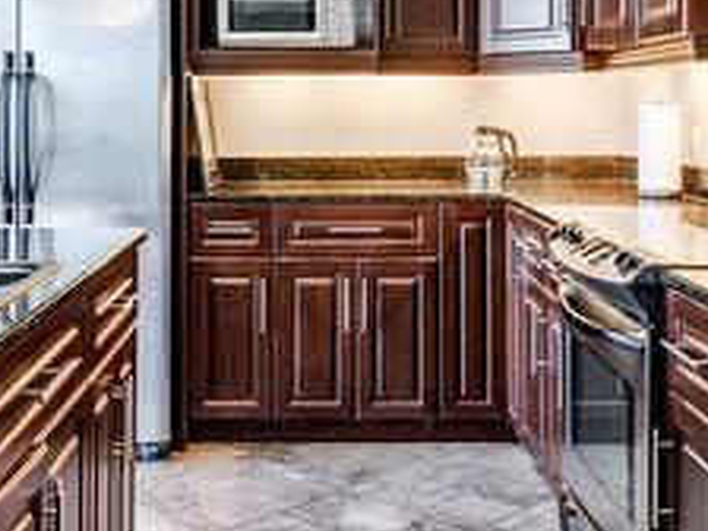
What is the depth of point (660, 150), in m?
4.00
